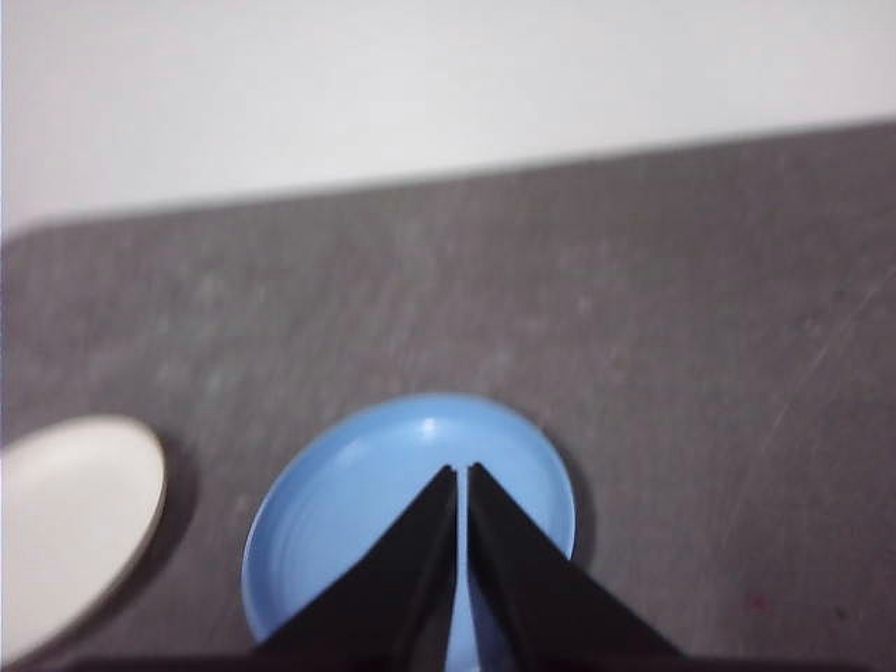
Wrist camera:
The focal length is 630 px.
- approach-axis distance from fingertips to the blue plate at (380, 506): 0.24 meters
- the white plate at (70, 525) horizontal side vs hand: left
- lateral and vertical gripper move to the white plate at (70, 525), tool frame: 0.28 meters to the left and 0.22 meters down
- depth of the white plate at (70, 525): 0.46 meters
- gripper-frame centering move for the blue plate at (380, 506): 0.05 meters to the left and 0.18 meters down
